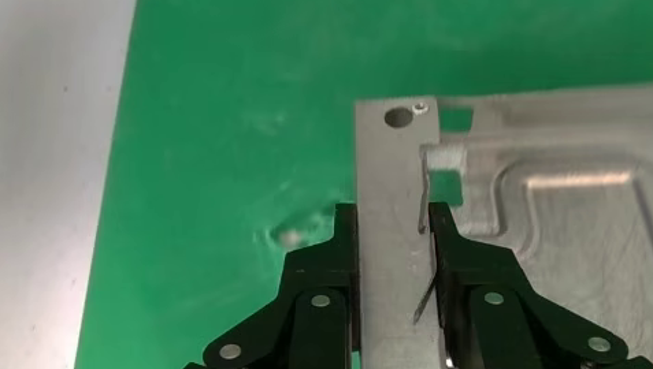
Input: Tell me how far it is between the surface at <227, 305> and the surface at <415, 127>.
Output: approx 3.4 inches
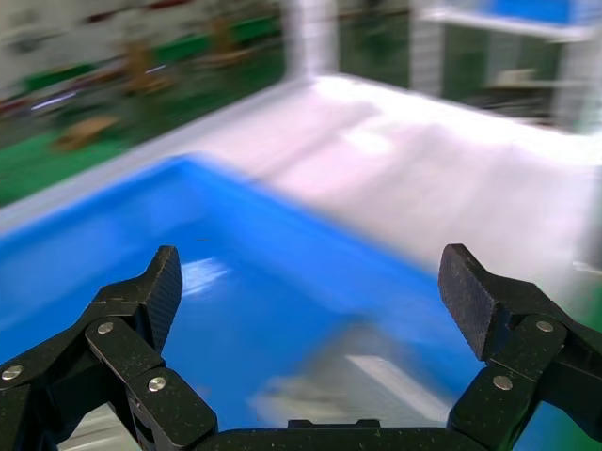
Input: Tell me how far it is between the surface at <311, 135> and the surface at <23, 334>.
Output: approx 19.7 inches
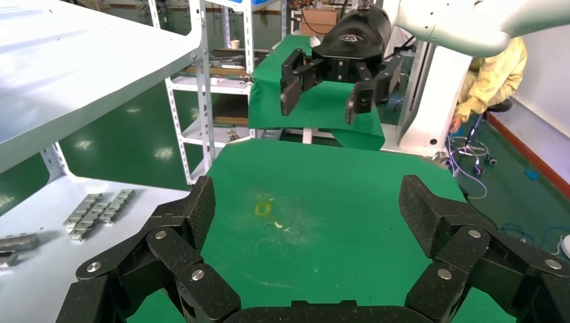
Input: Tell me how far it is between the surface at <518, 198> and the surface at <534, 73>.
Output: approx 47.4 inches
